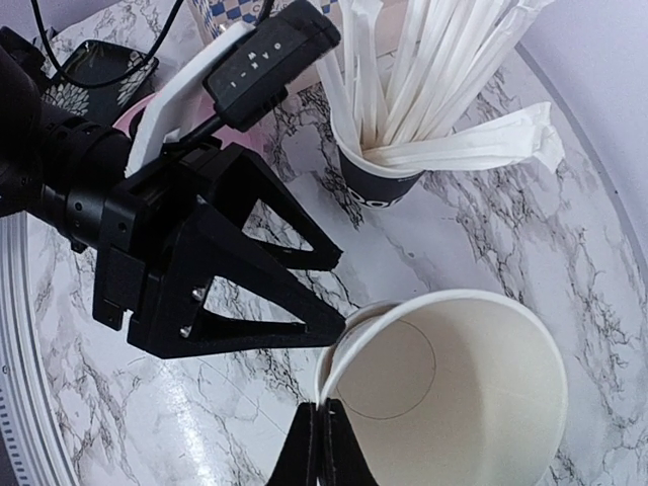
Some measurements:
<question>Depth to the spot at pixel x=297, y=468, please. A rough figure will do. Answer in a sentence.</question>
<answer>I'd estimate 6 cm.</answer>
<question>I'd like the distance from the camera to the spot at pixel x=452, y=160. A rough figure will do. Answer in a sentence.</question>
<answer>I'd say 17 cm.</answer>
<question>Which lies at a shorter distance from the camera: the spot at pixel x=226, y=53 or the spot at pixel x=192, y=19? Tell me briefly.</question>
<answer>Closer: the spot at pixel x=226, y=53</answer>
<question>Give an estimate of the distance between the spot at pixel x=297, y=468 and the spot at pixel x=226, y=53. A rough figure will do. Answer in a sentence.</question>
<answer>I'd say 12 cm.</answer>
<question>Between the spot at pixel x=277, y=49 and the spot at pixel x=442, y=20, which is further from where the shot was taken? Answer in a sentence.</question>
<answer>The spot at pixel x=442, y=20 sits farther back.</answer>
<question>From where this photo was taken, how far away is the spot at pixel x=123, y=89? A rough figure will do. Tell me briefly.</question>
<answer>About 38 cm from the camera.</answer>
<question>what is distance between the spot at pixel x=452, y=160 and the spot at pixel x=192, y=19
A rough figure will do. Tell me briefly.</question>
<answer>Looks like 45 cm.</answer>
